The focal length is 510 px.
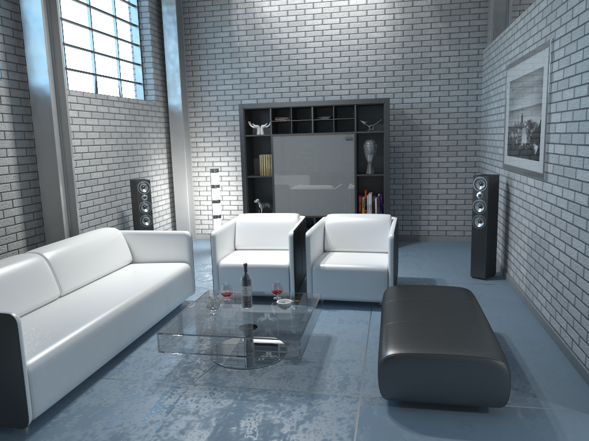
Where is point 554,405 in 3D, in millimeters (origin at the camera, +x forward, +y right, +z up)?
(2746, 1401, -998)

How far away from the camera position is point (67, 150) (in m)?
4.65

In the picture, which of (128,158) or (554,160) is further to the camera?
(128,158)

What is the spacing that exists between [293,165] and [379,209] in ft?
4.13

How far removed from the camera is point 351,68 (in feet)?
22.5

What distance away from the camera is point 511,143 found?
15.9 feet

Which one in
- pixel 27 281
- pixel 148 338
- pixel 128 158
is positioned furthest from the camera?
pixel 128 158

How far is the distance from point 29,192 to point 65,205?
0.32 metres

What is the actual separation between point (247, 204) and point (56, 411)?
14.0 ft

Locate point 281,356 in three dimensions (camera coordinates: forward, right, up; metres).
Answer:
(3.03, -0.08, -0.81)

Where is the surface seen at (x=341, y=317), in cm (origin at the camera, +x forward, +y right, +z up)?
(418, 38, -80)

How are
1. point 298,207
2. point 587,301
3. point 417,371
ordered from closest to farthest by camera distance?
point 417,371 → point 587,301 → point 298,207

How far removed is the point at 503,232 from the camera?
531 centimetres

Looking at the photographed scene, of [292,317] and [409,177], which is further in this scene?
[409,177]

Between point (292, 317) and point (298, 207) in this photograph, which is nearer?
point (292, 317)

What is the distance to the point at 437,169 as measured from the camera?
6866 mm

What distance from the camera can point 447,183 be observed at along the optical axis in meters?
6.87

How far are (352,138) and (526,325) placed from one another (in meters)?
3.31

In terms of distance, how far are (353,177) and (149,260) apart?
2.92 metres

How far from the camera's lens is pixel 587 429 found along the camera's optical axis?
252cm

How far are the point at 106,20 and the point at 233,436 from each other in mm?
5338

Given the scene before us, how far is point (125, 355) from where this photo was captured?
3.56 meters

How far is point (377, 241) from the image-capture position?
482 cm
